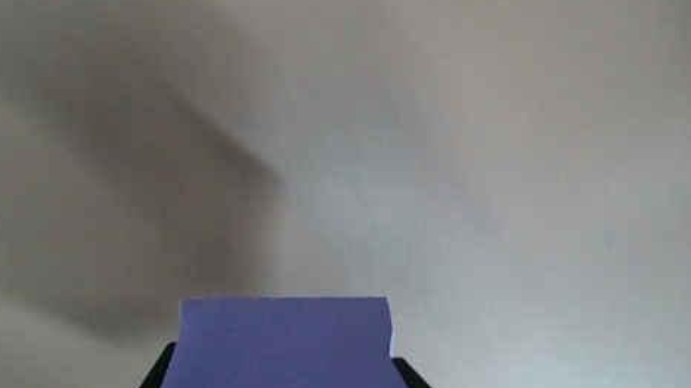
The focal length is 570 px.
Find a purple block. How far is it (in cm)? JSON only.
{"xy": [269, 376], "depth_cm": 13.2}
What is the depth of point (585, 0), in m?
0.21
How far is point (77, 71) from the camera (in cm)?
16.3
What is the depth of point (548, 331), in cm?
28.1
